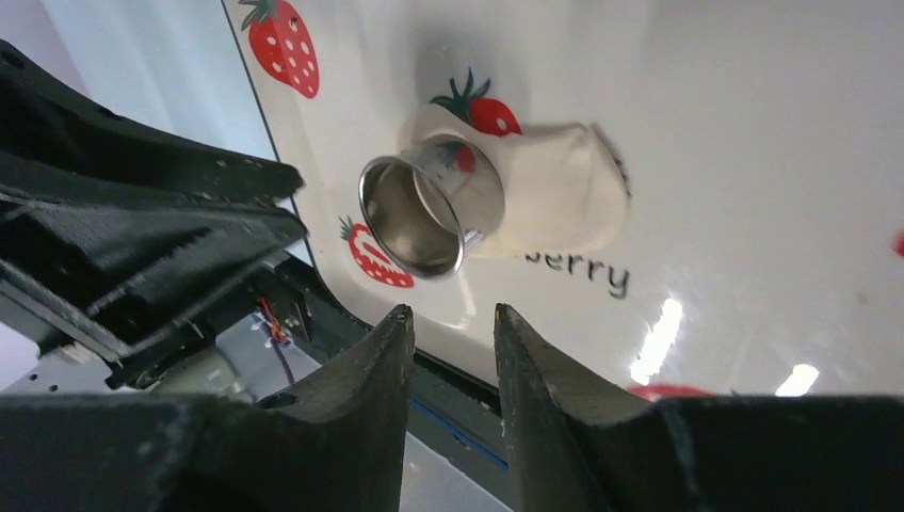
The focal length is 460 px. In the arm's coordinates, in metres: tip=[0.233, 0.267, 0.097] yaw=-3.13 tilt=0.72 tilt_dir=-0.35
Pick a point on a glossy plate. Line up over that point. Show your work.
Glossy plate: pixel (739, 95)
Where the gripper would land: (562, 218)
Gap right in the picture ≈ 0.049 m
Gap up in the picture ≈ 0.060 m
Picture right, in the arm's axes = (cos(yaw), sin(yaw)) = (cos(-3.13), sin(-3.13)) = (-1.000, -0.012)
Picture up, in the arm's axes = (-sin(yaw), cos(yaw)) = (0.012, -1.000)
Move = gap right * picture right + gap up * picture up = 0.049 * (-1.000, -0.012) + 0.060 * (0.012, -1.000) = (-0.048, -0.061) m
Goal = tip + move = (0.233, 0.267) + (-0.048, -0.061) = (0.185, 0.206) m
Length of the move = sqrt((-0.048)^2 + (-0.061)^2) = 0.078 m
Lined up before the move (within 0.02 m)? 0.078 >= 0.02, so no
